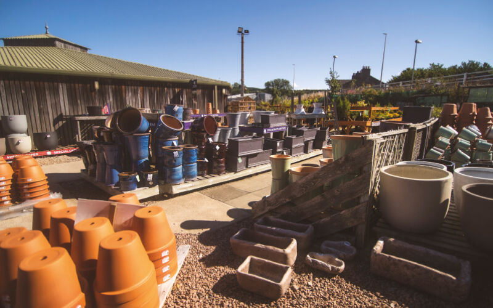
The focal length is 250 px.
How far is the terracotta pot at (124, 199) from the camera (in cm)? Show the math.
Edge pixels: (109, 198), (139, 201)
True size ≈ 32.6 cm
Apparent size = √((139 − 109)² + (201 − 198)²) = 30 px
Depth = focal length × true size ÷ apparent size = 250 × 32.6 ÷ 30 = 271.7 cm
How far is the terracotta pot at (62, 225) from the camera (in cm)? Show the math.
Edge pixels: (73, 206), (66, 249)
True size ≈ 36.9 cm
Apparent size = √((73 − 66)² + (249 − 206)²) = 44 px
Depth = focal length × true size ÷ apparent size = 250 × 36.9 ÷ 44 = 209.7 cm
